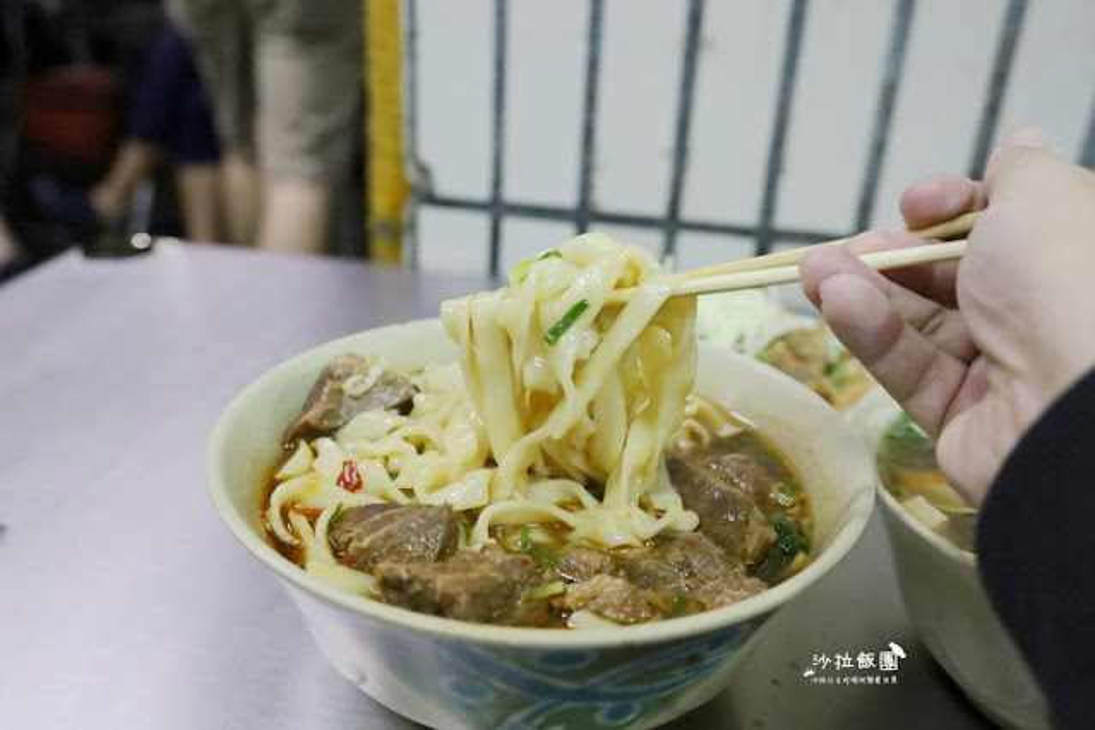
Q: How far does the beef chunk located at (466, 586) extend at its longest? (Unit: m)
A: 0.046
